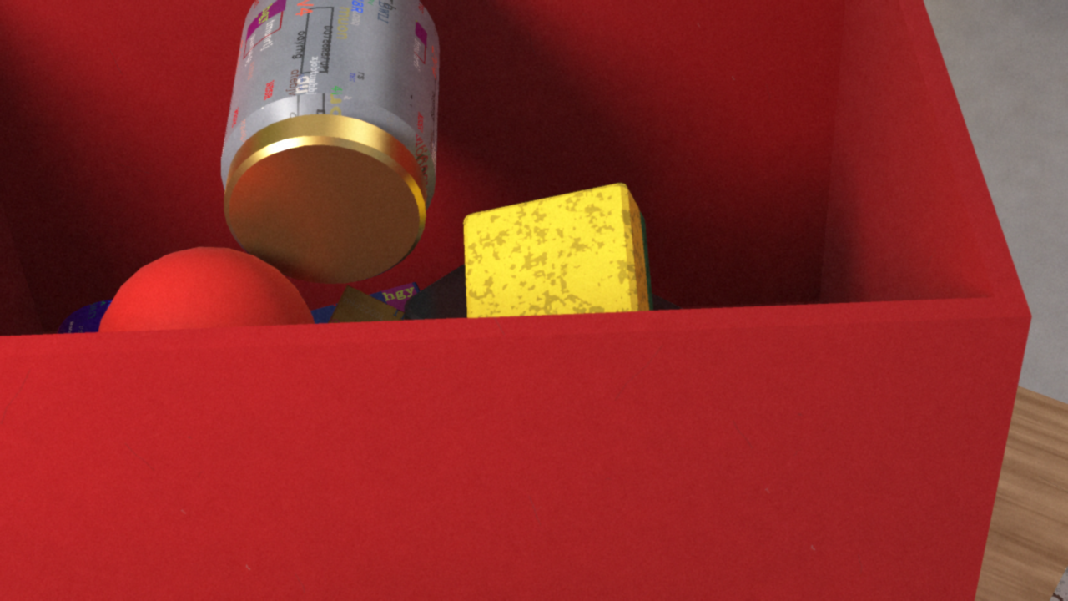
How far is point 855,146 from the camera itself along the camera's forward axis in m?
0.654

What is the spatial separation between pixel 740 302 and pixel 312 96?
290mm

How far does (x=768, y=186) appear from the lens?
726mm

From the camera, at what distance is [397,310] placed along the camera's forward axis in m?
0.605

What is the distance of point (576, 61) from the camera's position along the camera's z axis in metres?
0.682

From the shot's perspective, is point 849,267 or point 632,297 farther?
point 849,267

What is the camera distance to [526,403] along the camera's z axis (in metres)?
0.458

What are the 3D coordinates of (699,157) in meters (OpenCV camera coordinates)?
(0.071, -0.062, 0.715)

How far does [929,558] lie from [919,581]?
0.035 feet

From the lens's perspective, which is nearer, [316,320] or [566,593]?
[566,593]

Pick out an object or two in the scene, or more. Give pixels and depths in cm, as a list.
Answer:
- jar (332, 136): 53.4 cm

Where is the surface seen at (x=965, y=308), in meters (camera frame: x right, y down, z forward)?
(0.115, 0.002, 0.441)

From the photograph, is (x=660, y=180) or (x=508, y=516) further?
(x=660, y=180)

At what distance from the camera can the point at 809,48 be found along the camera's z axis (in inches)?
26.73

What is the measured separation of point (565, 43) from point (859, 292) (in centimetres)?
15.6

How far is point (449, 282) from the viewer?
60.9cm

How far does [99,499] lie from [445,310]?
15.6cm

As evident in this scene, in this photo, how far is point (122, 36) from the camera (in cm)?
67.3
